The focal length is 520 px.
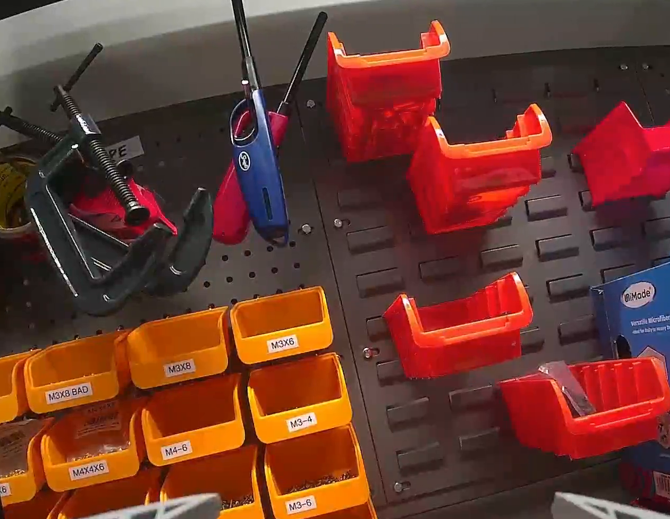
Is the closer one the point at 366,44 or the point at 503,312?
the point at 503,312

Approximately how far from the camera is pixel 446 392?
1.798 feet

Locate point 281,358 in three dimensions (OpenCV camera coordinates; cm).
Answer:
(-5.7, 9.9, 52.7)

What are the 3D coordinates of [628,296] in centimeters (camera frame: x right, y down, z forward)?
(29.5, 3.1, 48.6)

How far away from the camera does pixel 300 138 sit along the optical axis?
628mm

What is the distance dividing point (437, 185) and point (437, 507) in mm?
338

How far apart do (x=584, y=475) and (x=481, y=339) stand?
27.1 centimetres

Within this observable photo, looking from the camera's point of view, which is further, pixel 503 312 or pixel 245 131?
pixel 245 131

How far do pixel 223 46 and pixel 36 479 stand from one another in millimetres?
633

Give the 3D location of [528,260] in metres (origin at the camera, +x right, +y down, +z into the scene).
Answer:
(0.227, -0.005, 0.592)

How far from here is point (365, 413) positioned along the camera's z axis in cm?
54.1

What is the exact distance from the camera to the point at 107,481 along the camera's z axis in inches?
18.41

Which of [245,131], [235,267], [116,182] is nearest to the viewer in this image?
[116,182]

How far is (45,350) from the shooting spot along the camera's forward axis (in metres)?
0.520

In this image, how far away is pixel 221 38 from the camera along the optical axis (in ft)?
2.627

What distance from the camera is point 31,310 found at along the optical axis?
572 millimetres

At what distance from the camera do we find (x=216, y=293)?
22.72 inches

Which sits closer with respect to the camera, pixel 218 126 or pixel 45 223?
pixel 45 223

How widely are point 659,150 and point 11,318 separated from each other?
0.713 metres

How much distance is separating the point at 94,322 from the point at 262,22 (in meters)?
0.512

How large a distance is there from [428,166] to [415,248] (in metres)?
0.120

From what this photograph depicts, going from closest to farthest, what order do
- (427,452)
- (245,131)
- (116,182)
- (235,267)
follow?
1. (116,182)
2. (245,131)
3. (427,452)
4. (235,267)

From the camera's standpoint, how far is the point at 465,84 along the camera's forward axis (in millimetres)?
655
